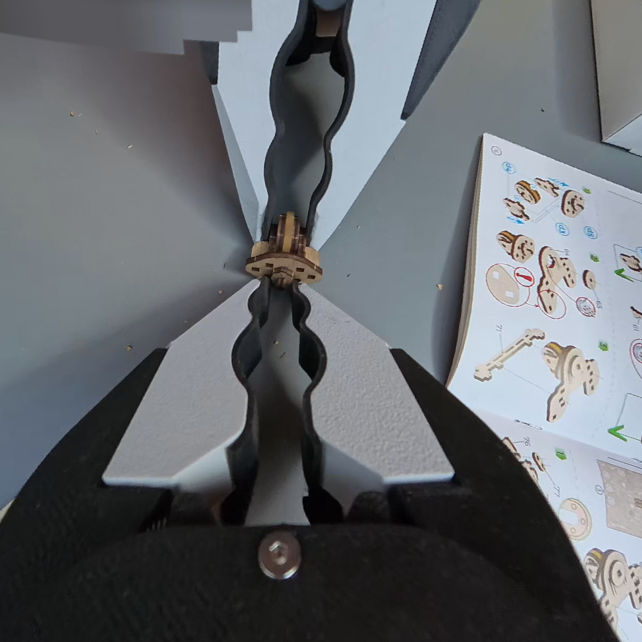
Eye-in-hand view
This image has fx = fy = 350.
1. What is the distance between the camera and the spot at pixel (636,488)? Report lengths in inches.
6.8in
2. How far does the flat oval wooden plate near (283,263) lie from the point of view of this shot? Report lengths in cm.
14.2cm
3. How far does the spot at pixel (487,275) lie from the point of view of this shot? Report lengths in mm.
175mm
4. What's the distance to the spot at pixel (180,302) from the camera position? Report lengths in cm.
14.5cm
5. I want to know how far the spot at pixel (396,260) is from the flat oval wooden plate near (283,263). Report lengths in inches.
2.5in
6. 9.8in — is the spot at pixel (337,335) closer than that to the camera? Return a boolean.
true
